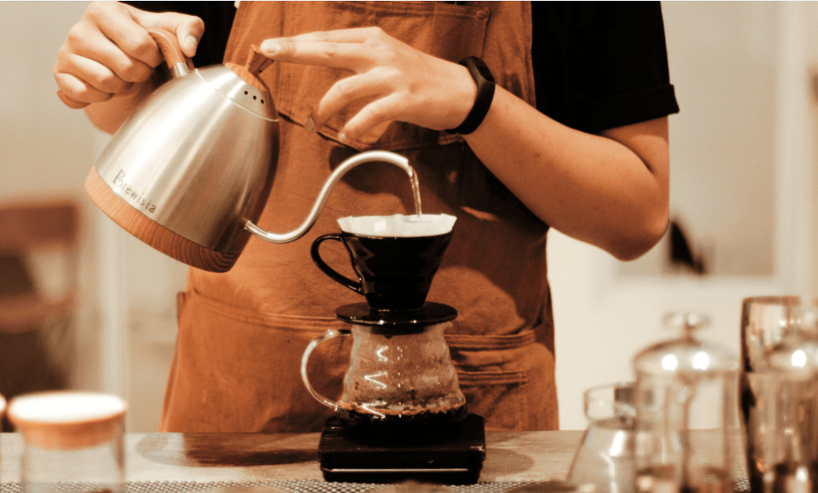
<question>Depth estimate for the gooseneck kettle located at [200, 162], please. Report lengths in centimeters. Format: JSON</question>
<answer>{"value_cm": 97.1}</answer>
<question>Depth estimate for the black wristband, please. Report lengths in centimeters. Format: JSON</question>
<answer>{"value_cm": 108.3}</answer>
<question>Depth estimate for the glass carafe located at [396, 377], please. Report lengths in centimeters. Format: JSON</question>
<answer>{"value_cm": 99.8}</answer>
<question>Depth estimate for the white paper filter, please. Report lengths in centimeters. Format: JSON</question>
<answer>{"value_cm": 104.9}</answer>
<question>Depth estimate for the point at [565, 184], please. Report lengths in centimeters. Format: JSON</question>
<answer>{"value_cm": 116.1}</answer>
